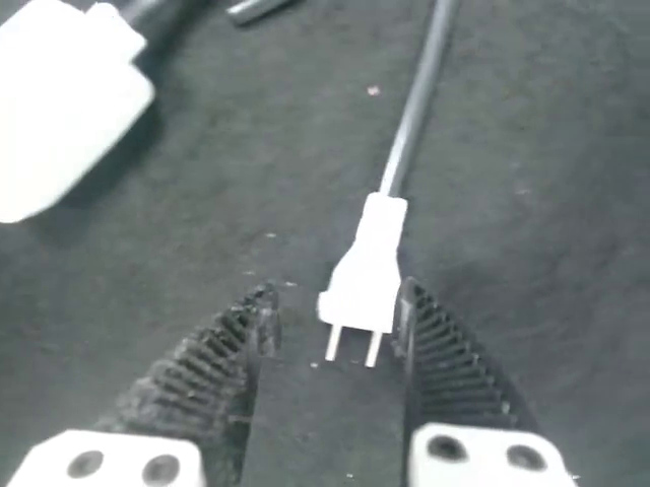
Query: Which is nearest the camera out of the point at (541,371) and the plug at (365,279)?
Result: The plug at (365,279).
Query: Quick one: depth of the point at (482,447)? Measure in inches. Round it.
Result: 3 inches.
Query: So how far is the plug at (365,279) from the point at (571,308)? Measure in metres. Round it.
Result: 0.07 metres.
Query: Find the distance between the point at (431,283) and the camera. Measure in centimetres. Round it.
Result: 14 centimetres.
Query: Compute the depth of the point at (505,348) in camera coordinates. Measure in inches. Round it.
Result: 6 inches.
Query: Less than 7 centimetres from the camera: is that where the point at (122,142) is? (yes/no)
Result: No.
